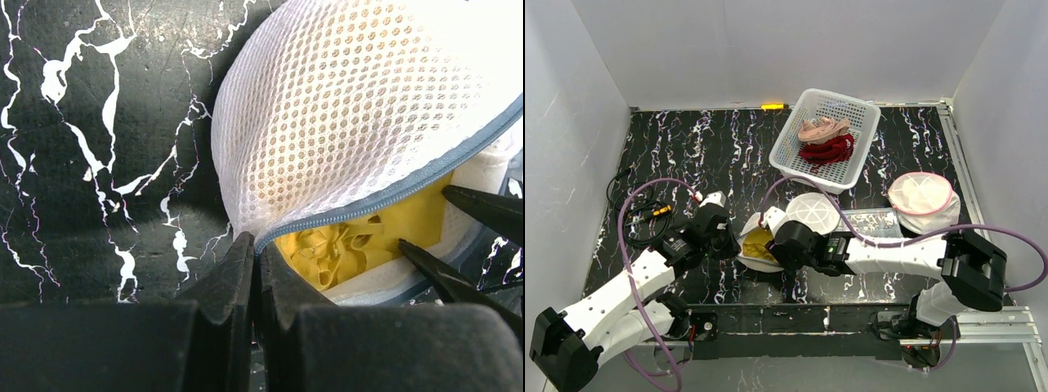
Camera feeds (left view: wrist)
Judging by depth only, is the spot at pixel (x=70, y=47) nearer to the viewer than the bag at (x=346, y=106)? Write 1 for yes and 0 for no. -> 0
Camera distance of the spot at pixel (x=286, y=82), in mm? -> Somewhere near 123 mm.
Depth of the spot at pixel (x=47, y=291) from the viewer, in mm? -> Around 201 mm.
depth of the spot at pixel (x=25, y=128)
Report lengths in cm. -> 17.6 cm or so.
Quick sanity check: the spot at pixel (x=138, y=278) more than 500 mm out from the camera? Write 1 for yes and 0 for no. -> 0
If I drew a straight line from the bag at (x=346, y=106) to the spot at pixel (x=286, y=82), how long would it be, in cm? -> That's roughly 2.3 cm.
